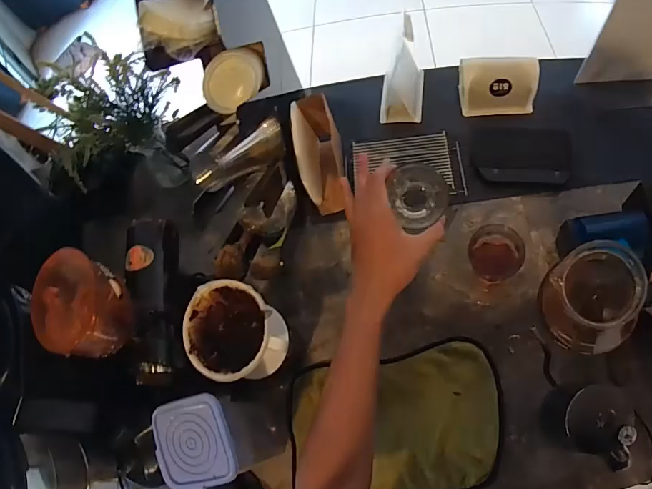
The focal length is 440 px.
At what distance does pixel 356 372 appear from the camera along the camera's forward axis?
0.44m

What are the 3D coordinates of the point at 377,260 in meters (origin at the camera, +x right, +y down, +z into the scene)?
(0.055, 0.017, 0.463)

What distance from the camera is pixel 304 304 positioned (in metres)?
0.71

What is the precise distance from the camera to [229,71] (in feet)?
1.90

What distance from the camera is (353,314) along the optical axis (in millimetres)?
468

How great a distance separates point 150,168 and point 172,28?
0.45m

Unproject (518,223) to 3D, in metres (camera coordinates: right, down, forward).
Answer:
(0.300, -0.033, 0.642)

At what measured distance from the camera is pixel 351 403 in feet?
1.39

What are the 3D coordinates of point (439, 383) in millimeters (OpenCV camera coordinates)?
(155, 201, 595)

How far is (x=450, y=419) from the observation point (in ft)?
1.88

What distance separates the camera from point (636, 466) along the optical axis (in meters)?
0.47

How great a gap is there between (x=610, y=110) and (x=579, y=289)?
1.550 feet

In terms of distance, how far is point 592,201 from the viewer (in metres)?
0.62

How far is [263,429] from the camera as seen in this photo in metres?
0.62
